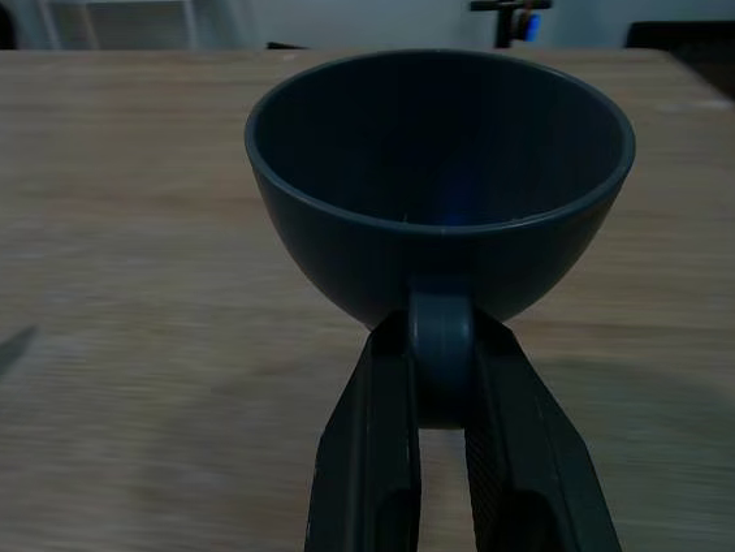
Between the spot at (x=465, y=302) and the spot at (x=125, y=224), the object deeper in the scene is the spot at (x=125, y=224).
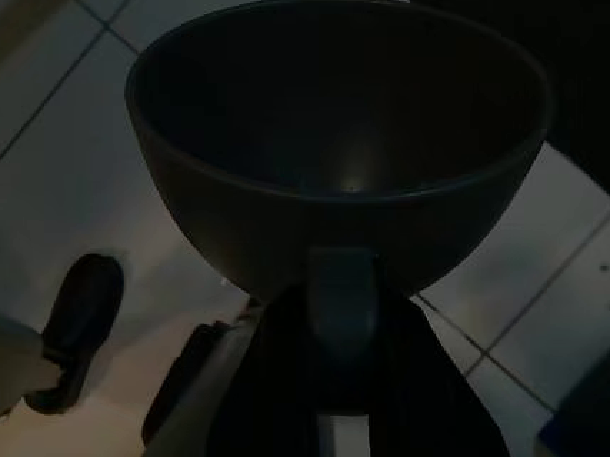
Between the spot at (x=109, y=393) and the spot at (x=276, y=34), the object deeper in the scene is the spot at (x=109, y=393).
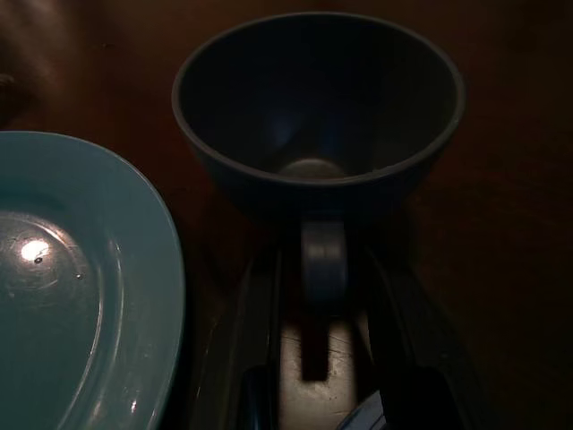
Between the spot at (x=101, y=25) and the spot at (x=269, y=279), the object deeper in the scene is the spot at (x=101, y=25).
